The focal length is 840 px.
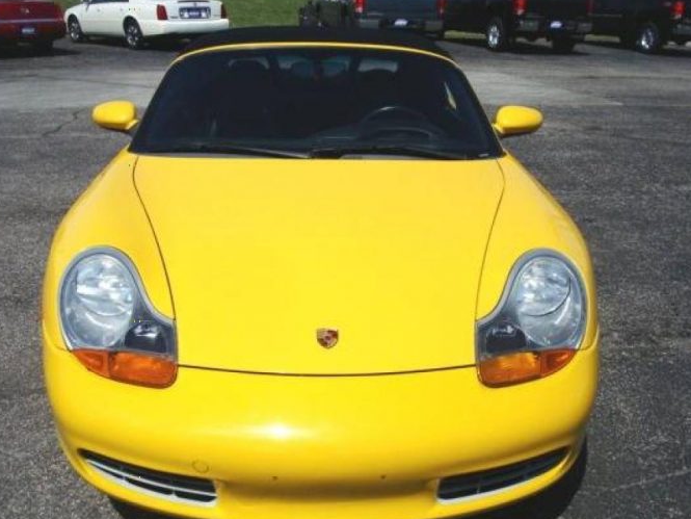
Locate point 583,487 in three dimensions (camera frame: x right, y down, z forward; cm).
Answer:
(85, 81, 302)

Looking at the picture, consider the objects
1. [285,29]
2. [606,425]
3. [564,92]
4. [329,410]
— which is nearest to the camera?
[329,410]

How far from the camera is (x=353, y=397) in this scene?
2.34m

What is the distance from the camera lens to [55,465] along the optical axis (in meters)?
3.10

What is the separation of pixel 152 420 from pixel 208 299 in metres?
0.42

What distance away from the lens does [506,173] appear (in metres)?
3.46

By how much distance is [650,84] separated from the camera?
574 inches

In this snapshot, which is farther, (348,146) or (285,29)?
(285,29)

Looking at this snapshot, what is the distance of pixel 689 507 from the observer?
292cm

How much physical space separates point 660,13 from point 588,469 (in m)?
19.5

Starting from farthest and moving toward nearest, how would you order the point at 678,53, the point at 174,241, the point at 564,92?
1. the point at 678,53
2. the point at 564,92
3. the point at 174,241

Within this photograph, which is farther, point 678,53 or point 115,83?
point 678,53

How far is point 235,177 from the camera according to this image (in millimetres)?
3261

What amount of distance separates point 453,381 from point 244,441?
62 centimetres

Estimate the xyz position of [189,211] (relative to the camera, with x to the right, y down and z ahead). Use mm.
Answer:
(-552, -169, 2985)

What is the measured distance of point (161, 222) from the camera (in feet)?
9.60

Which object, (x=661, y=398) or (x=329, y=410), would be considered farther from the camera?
(x=661, y=398)

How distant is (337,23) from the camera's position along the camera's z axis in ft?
69.0

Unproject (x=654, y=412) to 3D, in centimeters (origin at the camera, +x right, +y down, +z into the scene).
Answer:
(130, 64, 357)

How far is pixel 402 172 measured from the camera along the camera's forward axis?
337 cm

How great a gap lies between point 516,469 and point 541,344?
38cm

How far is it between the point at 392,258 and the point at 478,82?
12131 mm

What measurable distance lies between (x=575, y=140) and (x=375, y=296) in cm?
741
